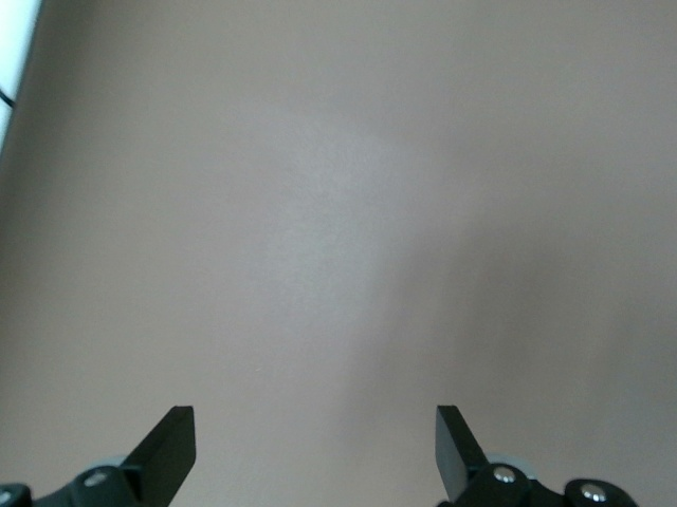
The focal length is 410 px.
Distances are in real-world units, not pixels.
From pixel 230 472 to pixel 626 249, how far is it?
455 millimetres

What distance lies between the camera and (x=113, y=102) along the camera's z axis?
432 millimetres

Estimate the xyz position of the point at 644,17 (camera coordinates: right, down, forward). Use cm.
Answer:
(27.9, -22.2, 37.6)

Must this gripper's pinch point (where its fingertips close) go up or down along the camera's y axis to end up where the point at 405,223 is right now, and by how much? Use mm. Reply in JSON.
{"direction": "up", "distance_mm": 96}

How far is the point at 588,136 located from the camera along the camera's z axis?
384 mm

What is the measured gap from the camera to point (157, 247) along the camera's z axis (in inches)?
16.94

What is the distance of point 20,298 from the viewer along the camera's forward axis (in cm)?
44.8

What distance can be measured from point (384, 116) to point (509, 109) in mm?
119

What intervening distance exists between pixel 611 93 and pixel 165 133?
1.445 ft

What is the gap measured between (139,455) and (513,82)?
41.7 centimetres

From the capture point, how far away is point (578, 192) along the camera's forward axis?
15.22 inches

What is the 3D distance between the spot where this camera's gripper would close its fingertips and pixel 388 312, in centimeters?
25.0

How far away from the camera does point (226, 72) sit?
41.7 cm

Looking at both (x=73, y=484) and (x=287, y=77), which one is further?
(x=287, y=77)

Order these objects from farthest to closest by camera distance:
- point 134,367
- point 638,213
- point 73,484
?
point 134,367
point 638,213
point 73,484

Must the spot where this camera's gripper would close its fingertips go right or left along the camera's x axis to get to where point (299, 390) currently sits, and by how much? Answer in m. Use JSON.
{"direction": "left", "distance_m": 0.033}

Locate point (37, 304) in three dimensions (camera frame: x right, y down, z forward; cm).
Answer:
(-33.4, 5.1, 44.7)

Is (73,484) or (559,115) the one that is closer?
(73,484)

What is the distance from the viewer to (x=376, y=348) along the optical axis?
1.345ft

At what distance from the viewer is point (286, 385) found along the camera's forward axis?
420 millimetres

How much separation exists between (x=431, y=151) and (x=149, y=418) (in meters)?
0.404

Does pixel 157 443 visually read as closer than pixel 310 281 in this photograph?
Yes

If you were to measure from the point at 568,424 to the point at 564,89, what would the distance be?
12.65 inches

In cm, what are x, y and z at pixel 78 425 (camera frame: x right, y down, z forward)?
(-28.8, 18.3, 44.5)

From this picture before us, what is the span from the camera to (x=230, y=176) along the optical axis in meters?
0.420

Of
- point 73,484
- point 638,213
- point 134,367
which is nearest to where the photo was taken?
point 73,484

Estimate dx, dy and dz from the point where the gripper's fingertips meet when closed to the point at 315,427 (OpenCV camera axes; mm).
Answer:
(-16, 111, 254)
